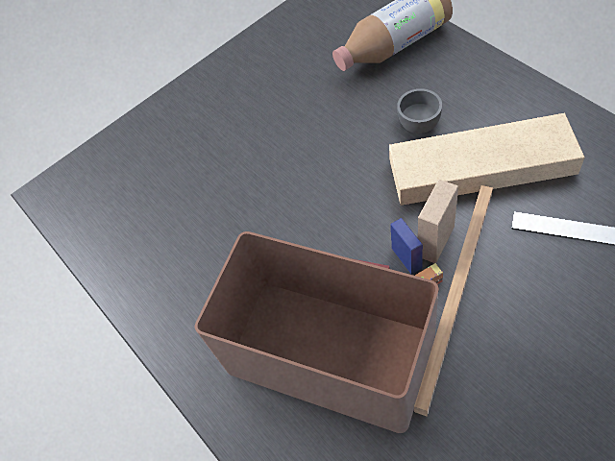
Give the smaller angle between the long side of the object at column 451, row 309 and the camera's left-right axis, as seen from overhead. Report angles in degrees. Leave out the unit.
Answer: 69
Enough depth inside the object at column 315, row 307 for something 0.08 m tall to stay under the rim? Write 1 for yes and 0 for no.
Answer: 1
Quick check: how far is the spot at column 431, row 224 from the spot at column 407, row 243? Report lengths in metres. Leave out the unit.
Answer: 0.04
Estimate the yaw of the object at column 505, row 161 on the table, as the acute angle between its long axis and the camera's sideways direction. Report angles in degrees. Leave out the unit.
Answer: 7
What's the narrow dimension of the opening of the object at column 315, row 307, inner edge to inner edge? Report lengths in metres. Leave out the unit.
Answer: 0.11
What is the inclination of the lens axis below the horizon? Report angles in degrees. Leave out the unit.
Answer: 57
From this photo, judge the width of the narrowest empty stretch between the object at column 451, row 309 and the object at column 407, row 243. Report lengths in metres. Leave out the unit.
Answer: 0.04
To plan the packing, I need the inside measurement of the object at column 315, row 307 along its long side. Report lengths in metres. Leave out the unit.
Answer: 0.20
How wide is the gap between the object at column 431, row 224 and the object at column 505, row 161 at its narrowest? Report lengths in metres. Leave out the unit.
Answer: 0.03
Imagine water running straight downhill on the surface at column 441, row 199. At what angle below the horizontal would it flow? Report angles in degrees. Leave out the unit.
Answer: 0
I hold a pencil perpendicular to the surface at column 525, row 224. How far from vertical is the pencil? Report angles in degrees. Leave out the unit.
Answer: 2
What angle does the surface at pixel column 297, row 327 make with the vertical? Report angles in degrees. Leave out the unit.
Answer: 90
